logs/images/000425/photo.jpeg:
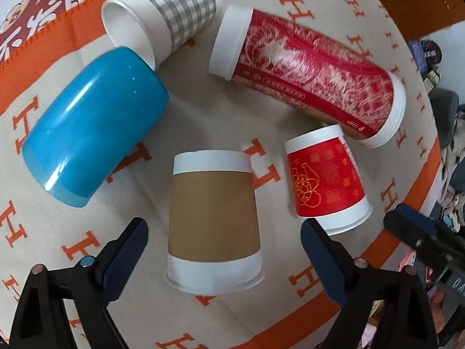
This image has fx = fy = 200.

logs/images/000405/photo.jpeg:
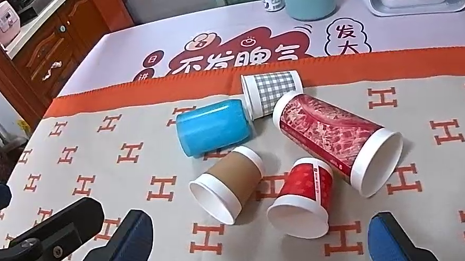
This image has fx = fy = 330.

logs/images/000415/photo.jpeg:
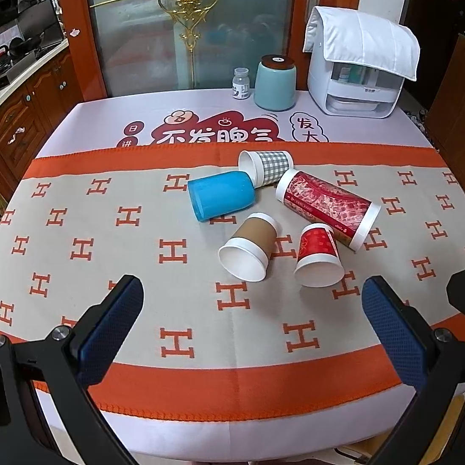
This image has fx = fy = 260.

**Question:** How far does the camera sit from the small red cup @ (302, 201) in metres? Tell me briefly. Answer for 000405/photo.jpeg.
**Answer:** 0.349 m or so.

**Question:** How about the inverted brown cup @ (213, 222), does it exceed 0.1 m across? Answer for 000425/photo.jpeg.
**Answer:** No

